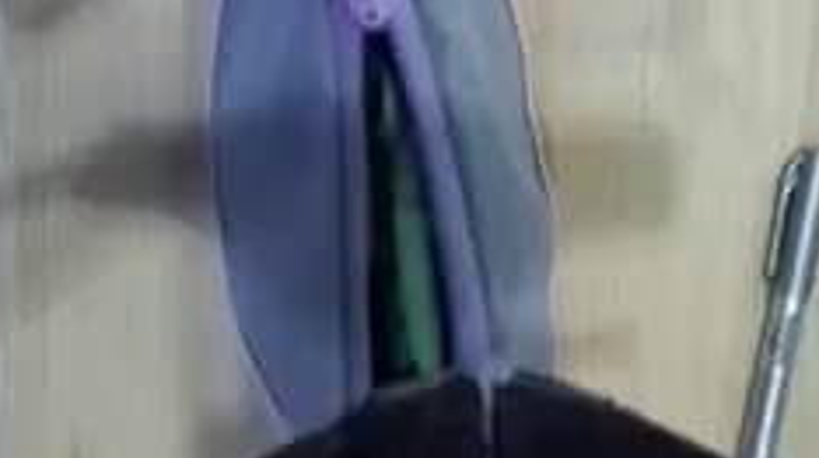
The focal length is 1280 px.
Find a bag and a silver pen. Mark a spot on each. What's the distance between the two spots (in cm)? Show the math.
Bag: pixel (379, 183), depth ≈ 27.9 cm
Silver pen: pixel (806, 173), depth ≈ 38.3 cm
Difference across the image ≈ 12.1 cm
Depth difference = 38.3 - 27.9 = 10.4 cm
Total distance = sqrt(difference across the image^2 + depth difference^2) = sqrt(12.1^2 + 10.4^2) = 16.0 cm
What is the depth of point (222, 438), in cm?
38.0
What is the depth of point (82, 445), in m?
0.38
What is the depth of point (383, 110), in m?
0.28
